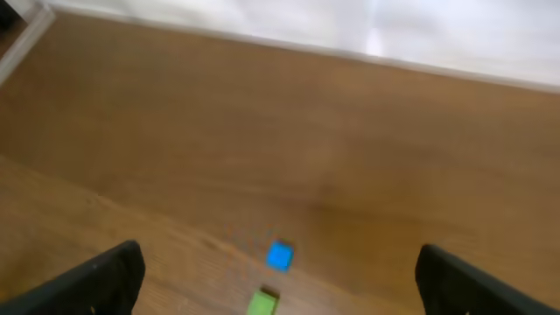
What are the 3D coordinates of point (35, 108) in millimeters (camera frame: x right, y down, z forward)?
(-482, -104, 563)

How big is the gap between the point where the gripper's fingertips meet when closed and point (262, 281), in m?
0.292

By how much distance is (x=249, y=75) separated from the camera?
1.757 ft

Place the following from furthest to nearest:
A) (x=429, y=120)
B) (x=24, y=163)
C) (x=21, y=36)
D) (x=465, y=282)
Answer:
(x=21, y=36) > (x=24, y=163) > (x=429, y=120) > (x=465, y=282)

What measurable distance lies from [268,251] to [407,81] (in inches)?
14.23

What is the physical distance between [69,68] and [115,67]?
0.352 ft

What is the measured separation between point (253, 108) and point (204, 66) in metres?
0.153

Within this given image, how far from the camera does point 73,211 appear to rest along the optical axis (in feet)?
1.462

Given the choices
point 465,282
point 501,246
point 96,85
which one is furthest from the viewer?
point 96,85

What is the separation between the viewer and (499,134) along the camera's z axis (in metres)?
0.422

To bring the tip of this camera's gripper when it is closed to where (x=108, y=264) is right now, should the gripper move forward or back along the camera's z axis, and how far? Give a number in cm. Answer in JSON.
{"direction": "back", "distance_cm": 2.0}

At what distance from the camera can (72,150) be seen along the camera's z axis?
0.503 meters

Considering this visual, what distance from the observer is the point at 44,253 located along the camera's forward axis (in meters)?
0.419

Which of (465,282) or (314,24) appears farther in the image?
(314,24)

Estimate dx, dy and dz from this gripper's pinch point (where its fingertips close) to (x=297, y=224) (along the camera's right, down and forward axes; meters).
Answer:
(0.026, 0.057, 0.295)

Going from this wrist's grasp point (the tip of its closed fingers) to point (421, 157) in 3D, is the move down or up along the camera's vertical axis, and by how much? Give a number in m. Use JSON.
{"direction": "up", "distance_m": 0.036}

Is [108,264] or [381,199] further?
[381,199]

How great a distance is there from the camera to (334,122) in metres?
0.465

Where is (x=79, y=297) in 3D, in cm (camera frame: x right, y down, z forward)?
(-4.8, 3.3, 6.8)

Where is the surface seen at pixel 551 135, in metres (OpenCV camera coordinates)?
(0.395, -0.037, 0.412)

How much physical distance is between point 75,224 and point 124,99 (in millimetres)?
242

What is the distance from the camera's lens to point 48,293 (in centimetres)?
6.4

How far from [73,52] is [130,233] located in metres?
0.469

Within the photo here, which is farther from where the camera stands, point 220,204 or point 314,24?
point 314,24

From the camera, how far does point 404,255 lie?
0.360m

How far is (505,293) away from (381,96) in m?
0.450

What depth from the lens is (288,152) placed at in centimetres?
44.9
